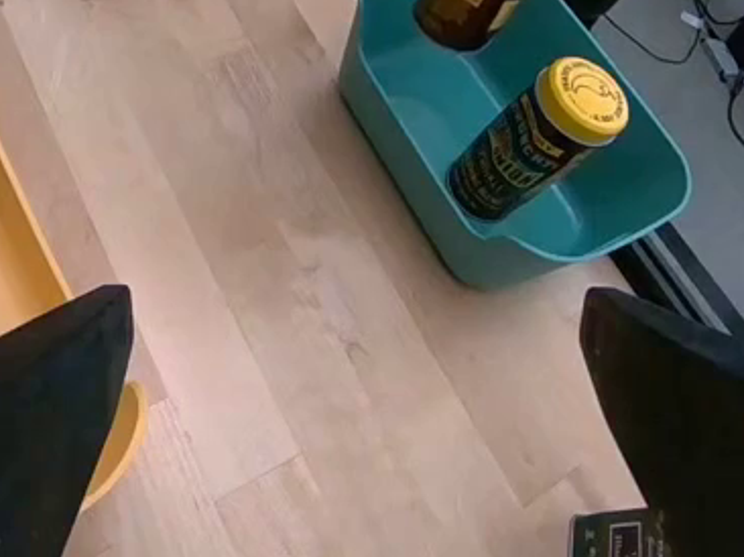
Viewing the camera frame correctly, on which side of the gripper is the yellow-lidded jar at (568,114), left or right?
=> right
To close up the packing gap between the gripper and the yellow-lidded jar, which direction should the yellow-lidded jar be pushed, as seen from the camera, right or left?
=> left
